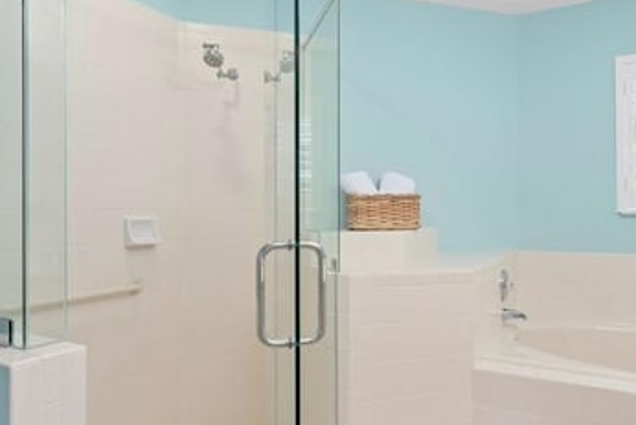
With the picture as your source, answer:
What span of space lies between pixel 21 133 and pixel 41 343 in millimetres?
405

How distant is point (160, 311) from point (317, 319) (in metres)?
0.70

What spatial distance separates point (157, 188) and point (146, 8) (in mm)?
668

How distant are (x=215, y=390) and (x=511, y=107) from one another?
2384 millimetres

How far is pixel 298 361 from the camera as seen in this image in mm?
1339

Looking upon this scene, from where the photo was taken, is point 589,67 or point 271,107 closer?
point 271,107

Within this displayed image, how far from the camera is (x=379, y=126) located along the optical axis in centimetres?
292

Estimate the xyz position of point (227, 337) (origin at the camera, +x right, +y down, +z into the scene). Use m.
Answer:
(-0.33, 0.47, 1.98)

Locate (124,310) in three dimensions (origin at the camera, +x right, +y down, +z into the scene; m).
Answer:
(-0.70, 0.35, 1.94)

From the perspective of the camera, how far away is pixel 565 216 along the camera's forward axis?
117 inches

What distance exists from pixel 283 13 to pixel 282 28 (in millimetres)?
59

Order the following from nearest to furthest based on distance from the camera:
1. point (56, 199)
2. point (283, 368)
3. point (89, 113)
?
point (56, 199) < point (283, 368) < point (89, 113)

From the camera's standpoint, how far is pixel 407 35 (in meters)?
2.99

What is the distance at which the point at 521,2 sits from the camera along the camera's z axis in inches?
117

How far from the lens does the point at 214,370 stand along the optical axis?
1.99 meters

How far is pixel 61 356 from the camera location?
93cm

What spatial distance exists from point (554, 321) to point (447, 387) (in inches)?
48.7

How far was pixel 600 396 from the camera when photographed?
5.91 feet

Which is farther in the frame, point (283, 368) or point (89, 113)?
point (89, 113)

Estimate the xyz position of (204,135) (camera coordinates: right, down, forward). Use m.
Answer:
(-0.42, -0.29, 2.03)

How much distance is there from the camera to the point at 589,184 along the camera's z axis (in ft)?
9.53

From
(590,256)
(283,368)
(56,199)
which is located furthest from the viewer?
(590,256)

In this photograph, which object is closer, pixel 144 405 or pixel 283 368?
pixel 283 368
